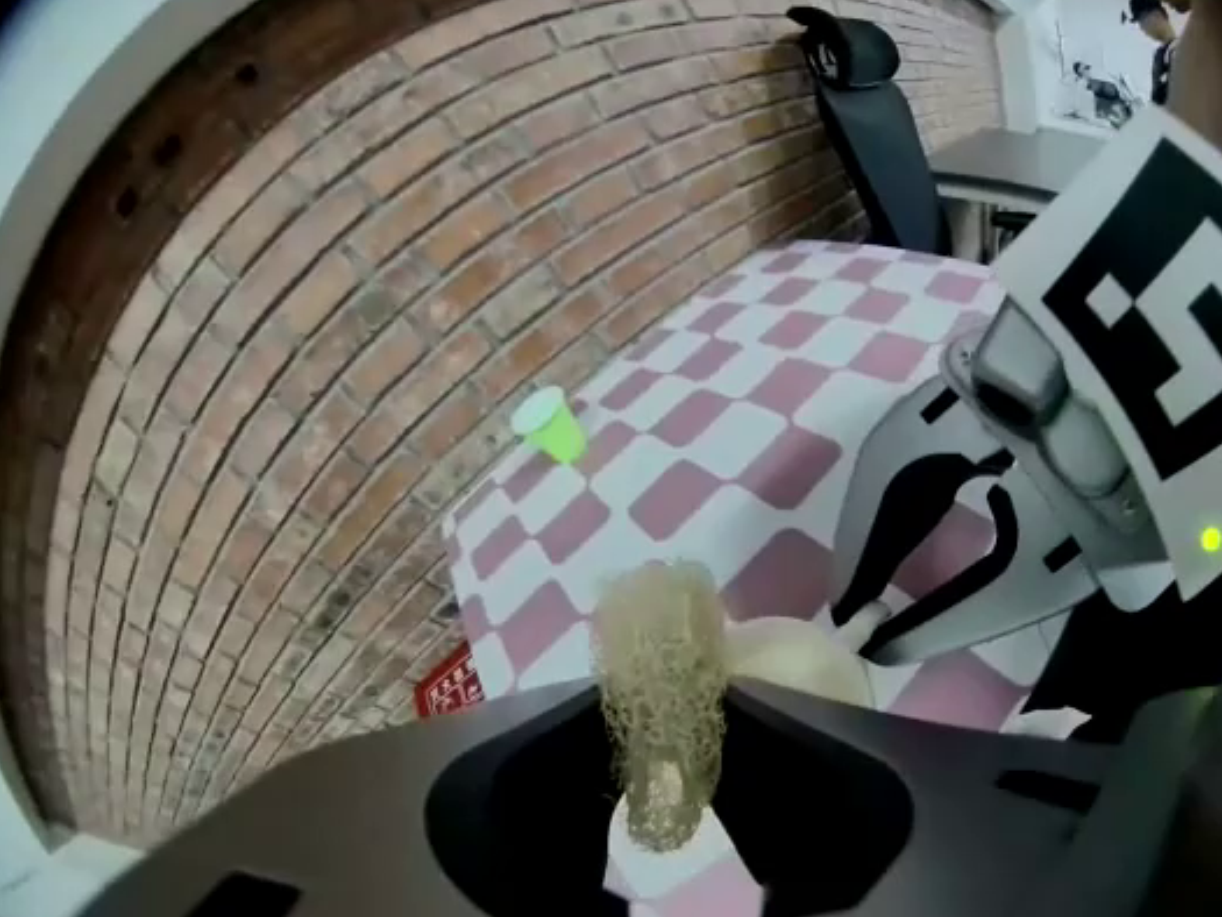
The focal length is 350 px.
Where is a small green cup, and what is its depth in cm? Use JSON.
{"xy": [548, 420], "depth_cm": 37.6}
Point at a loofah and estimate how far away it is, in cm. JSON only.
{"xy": [659, 620], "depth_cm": 8.7}
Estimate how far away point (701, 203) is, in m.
0.476
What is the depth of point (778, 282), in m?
0.490
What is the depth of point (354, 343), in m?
0.326
